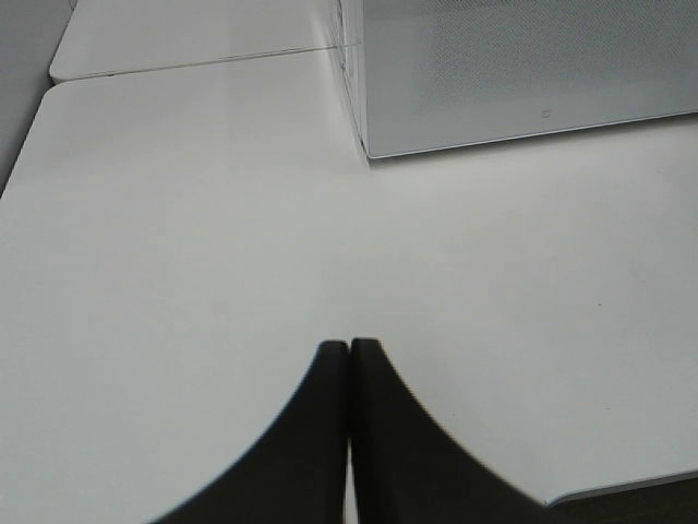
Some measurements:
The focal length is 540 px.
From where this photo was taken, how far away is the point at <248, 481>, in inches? 2.6
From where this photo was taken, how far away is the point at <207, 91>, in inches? 25.2
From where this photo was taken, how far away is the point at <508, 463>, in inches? 13.0
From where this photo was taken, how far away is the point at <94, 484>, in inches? 13.3
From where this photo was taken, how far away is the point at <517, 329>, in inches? 15.5
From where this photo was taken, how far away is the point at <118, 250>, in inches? 18.6
